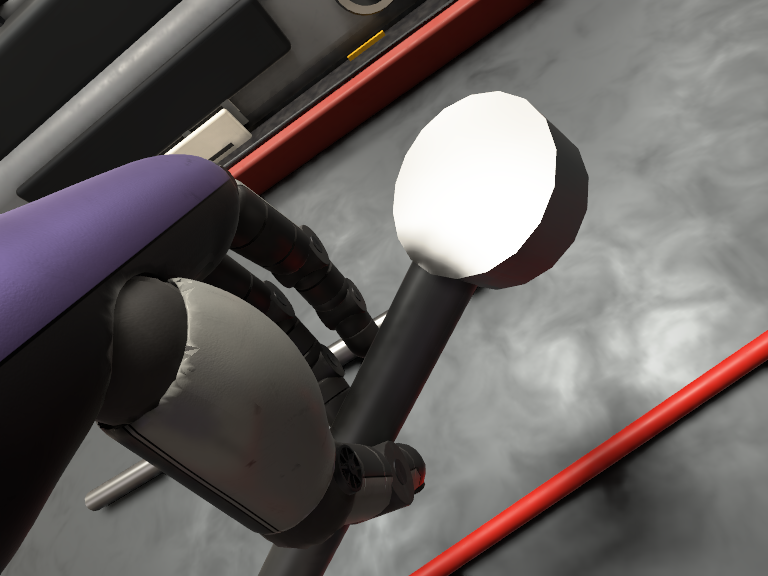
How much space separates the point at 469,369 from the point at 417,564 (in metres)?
0.178

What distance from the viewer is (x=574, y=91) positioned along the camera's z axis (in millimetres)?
573

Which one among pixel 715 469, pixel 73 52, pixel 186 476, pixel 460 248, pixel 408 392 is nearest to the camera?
pixel 186 476

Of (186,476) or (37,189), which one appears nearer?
(186,476)

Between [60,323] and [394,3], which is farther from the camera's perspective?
[394,3]

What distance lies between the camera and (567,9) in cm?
64.7

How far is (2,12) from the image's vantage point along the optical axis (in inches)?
75.24

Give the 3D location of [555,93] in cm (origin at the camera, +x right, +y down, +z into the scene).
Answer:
(20.9, -23.7, 58.7)

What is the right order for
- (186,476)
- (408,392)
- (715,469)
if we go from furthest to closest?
(715,469) > (408,392) > (186,476)

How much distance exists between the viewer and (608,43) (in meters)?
0.582

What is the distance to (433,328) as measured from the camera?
239 millimetres

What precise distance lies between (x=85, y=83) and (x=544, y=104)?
2.104 m

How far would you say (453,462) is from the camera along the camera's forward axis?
0.440 meters

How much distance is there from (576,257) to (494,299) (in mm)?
89

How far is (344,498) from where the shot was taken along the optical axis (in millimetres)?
163

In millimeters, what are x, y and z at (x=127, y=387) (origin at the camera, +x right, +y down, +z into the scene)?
(-60, 23, 113)

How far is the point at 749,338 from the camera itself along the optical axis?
0.370 metres

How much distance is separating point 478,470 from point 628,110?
41.0 centimetres

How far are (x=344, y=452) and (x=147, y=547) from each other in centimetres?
55.0

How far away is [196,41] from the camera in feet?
6.145

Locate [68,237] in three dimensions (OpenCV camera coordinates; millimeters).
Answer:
(-73, -12, 111)

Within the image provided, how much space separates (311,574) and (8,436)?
0.799 ft

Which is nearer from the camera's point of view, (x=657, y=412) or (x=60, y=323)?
(x=60, y=323)
